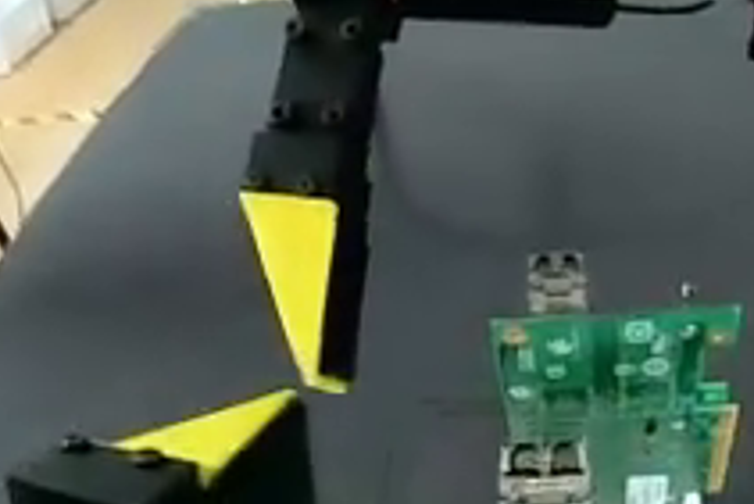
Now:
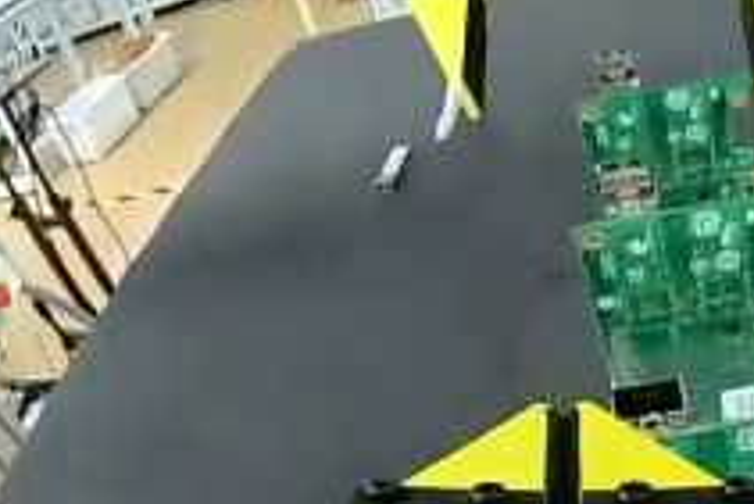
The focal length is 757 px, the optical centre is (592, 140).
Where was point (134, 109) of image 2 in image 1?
[48, 22]
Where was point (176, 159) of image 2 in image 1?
[85, 83]
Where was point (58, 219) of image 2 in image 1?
out of view
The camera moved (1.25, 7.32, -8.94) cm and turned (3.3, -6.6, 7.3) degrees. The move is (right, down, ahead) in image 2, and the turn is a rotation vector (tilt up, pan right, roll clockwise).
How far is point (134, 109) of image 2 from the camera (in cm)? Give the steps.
Match in image 1: (48, 22)
Lens distortion: too large to triangulate
Estimated depth ≈ 295.5 cm
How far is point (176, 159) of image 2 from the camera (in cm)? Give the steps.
Match in image 1: (85, 83)
Lens distortion: too large to triangulate
Estimated depth ≈ 253.1 cm
